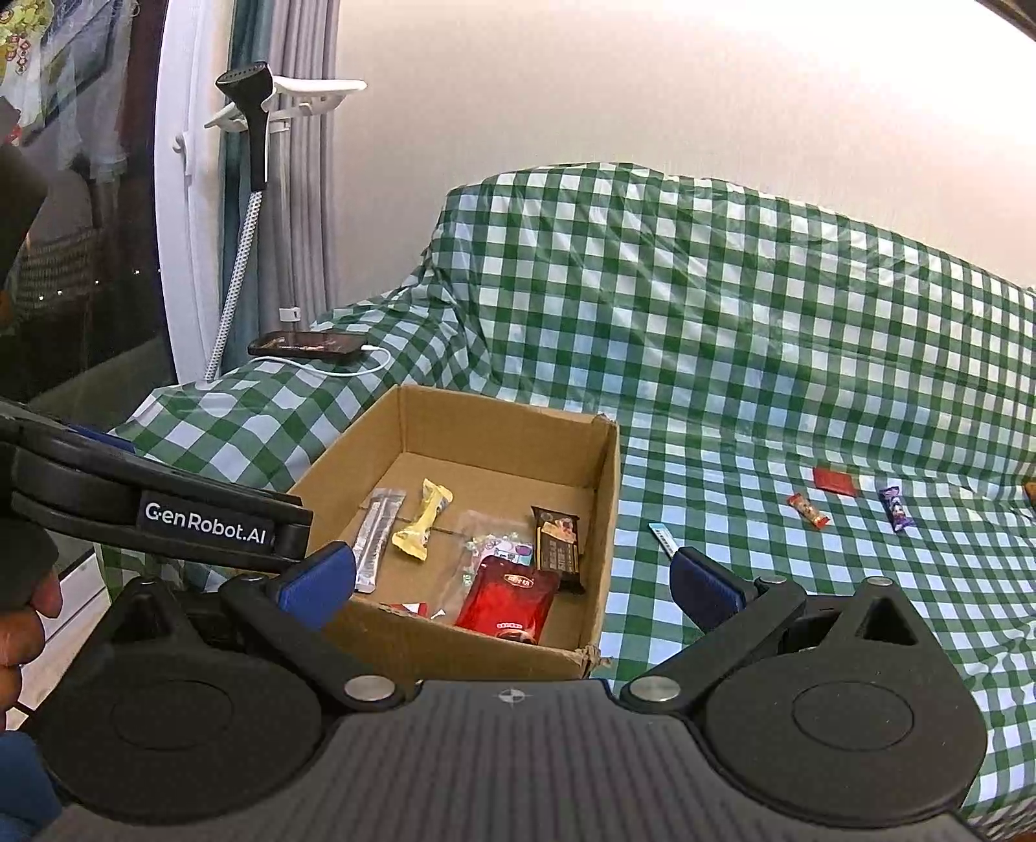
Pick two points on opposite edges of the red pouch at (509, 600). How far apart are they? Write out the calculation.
Actual size ≈ 7.3 cm
Edges: (470, 590), (548, 611)
Size in pixels = √((548 - 470)² + (611 - 590)²) = 81 px
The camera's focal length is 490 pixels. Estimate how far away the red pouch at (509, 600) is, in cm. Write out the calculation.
Depth = focal length × actual size / size in pixels = 490 × 7.3 / 81 = 44.2 cm
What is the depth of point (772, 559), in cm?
53.4
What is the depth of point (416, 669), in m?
0.317
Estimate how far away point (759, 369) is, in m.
0.736
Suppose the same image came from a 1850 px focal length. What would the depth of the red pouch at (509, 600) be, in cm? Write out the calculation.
Depth = focal length × actual size / size in pixels = 1850 × 7.3 / 81 = 166.7 cm
